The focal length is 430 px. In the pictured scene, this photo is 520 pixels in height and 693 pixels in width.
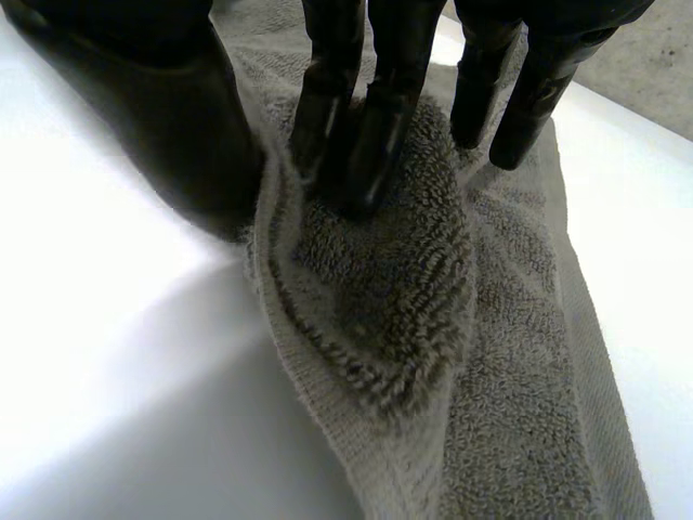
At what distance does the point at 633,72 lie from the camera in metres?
0.58

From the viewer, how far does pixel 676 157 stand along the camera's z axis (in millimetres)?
508

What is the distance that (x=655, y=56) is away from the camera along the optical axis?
1.834 feet

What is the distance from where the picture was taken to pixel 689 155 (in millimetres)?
520

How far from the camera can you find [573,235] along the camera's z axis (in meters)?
0.37

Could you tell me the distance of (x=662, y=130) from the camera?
22.08 inches
